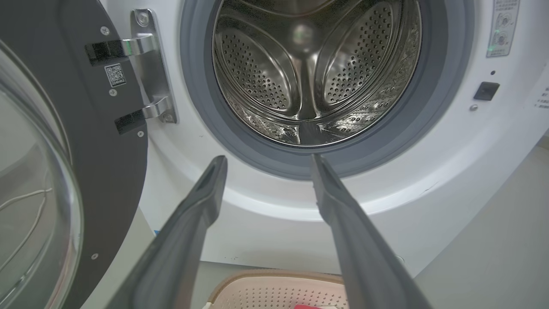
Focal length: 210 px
Query: Distance of point (237, 58) from camera < 140 cm? Reply YES or NO.
Result: YES.
Query: How far into the scene is point (410, 160), counting from the camera?
Result: Close to 32 cm.
Query: how far is point (110, 22) from point (466, 35) in real life
Result: It's about 36 cm.
Query: For this image, determine the depth of point (466, 35).
Result: Roughly 22 cm from the viewpoint.
Query: Seen from the camera, which is farther off, point (141, 61) or point (110, 22)?
Result: Point (141, 61) is the more distant one.
Query: Find the distance between point (251, 165) and the camera.
Result: About 35 cm.
